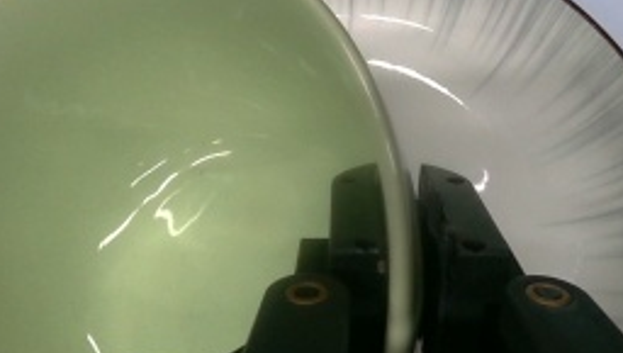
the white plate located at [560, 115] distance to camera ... 14 centimeters
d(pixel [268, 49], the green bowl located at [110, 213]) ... 8 centimeters
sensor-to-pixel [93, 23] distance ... 15 centimeters
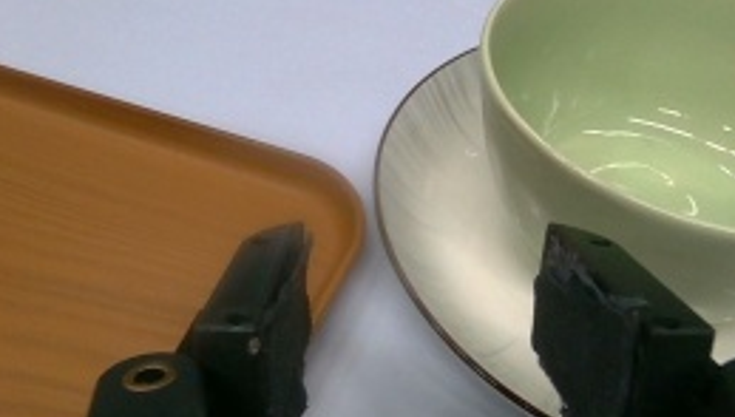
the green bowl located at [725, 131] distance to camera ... 22 centimeters
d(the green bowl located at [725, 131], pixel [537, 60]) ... 7 centimeters
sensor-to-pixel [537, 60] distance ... 20 centimeters
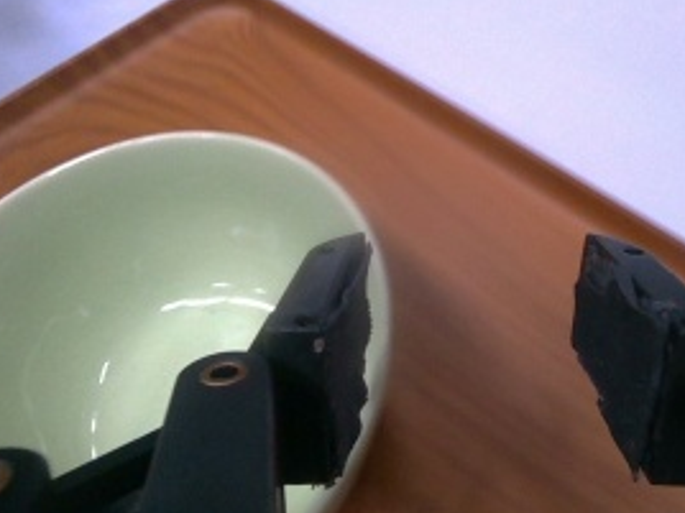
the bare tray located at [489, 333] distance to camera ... 18 centimeters
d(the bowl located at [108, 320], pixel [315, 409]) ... 12 centimeters
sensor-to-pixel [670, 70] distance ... 23 centimeters
